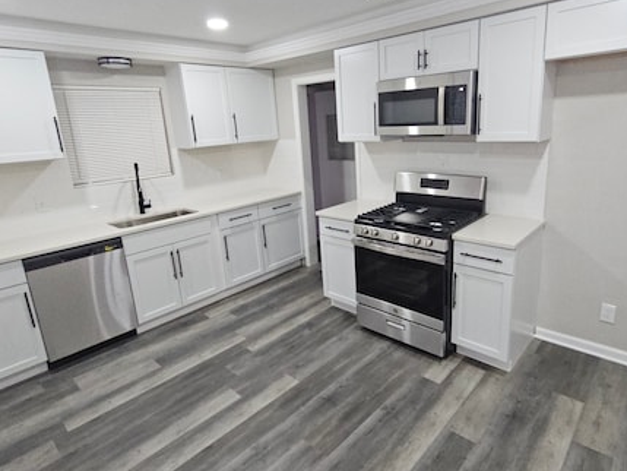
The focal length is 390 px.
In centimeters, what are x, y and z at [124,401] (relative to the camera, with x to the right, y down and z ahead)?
(-119, 105, 264)

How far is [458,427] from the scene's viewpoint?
2.15 metres

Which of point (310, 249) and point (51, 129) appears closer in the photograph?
point (51, 129)

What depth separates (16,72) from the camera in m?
2.77

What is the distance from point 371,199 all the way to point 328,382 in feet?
5.76

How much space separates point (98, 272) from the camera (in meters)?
3.08

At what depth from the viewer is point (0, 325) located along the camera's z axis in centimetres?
275

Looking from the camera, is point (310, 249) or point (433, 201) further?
point (310, 249)

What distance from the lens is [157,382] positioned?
2.79 meters

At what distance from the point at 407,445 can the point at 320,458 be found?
1.50ft

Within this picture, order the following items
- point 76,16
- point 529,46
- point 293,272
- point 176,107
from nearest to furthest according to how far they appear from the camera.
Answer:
point 529,46
point 76,16
point 176,107
point 293,272

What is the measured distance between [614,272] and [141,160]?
3977 millimetres

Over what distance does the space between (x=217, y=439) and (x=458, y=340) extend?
1.64 m

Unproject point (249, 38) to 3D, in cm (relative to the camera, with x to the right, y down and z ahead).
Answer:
(-58, -185, 355)

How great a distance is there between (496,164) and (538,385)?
152 cm

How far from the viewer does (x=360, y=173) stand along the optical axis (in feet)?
12.2

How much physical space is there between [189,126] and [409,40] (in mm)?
2173

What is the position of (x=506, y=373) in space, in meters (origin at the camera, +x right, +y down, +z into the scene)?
(1.28, 0.90, 2.52)

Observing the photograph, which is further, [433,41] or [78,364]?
[78,364]

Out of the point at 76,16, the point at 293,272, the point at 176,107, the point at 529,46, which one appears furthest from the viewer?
the point at 293,272

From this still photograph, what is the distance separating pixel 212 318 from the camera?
142 inches

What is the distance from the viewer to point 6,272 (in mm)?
2715

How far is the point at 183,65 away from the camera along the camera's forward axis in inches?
140
